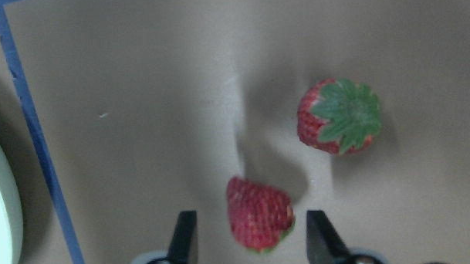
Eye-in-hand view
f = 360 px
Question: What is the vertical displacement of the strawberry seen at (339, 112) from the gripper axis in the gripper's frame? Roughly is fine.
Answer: up 6 cm

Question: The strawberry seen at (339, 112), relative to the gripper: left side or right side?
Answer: right

